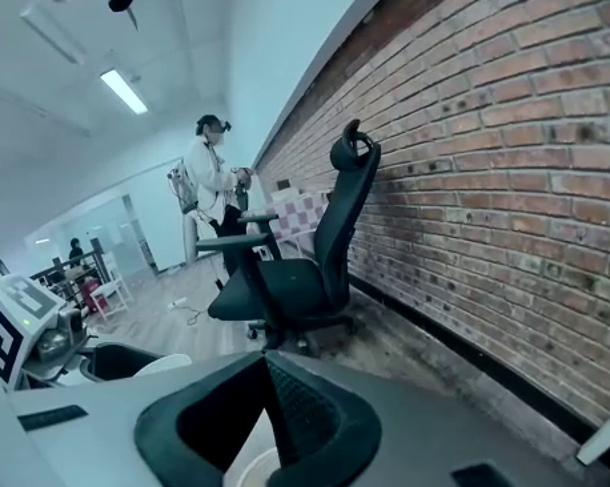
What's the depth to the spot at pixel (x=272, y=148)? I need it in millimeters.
2366 mm.
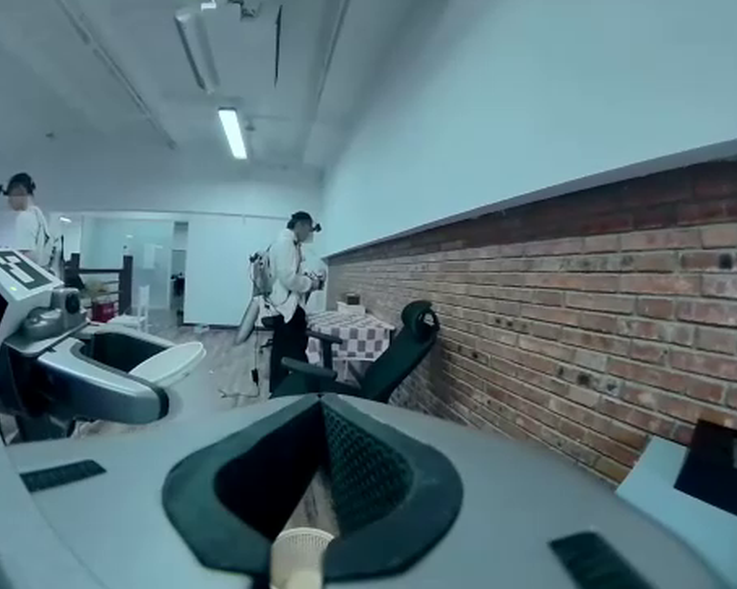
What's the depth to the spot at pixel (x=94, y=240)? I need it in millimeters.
2862 mm.
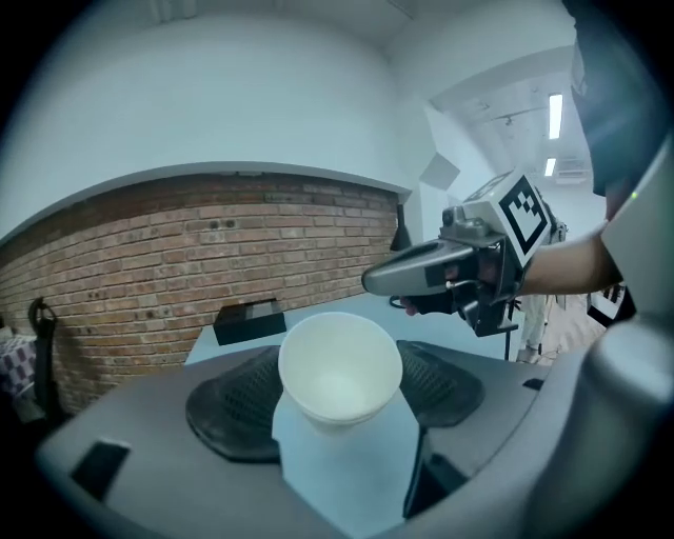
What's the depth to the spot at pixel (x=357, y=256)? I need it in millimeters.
954 mm.
